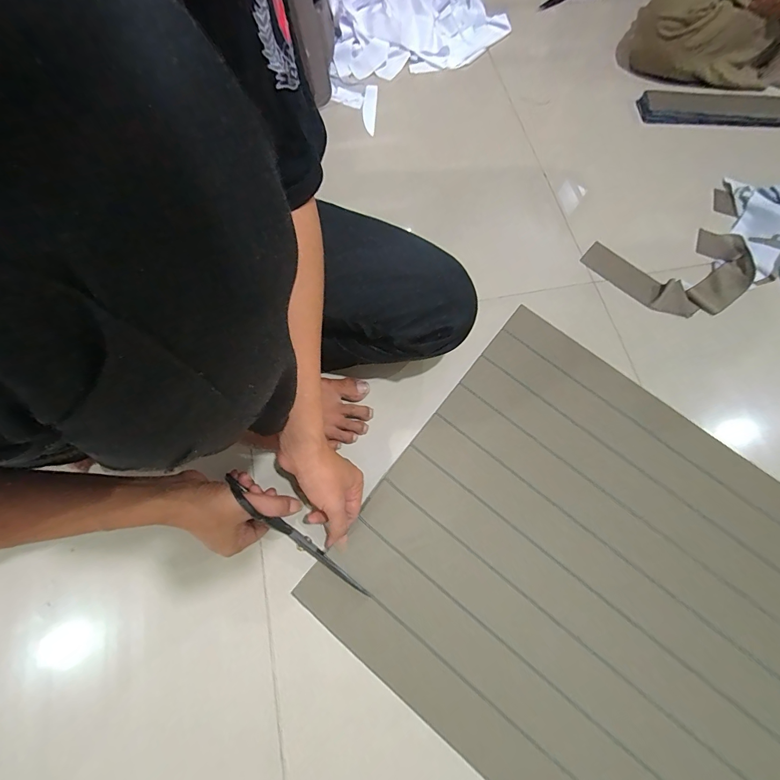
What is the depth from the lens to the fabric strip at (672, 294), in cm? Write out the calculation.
Edges: (586, 267), (748, 249)
Real size across the line of sight ≈ 27.8 cm
Size in the image = sqrt((748 - 586)^2 + (267 - 249)^2) = 163 px
Focal length ≈ 370 px
Distance from the camera = focal length * real size / size in the image = 370 * 27.8 / 163 = 63.1 cm
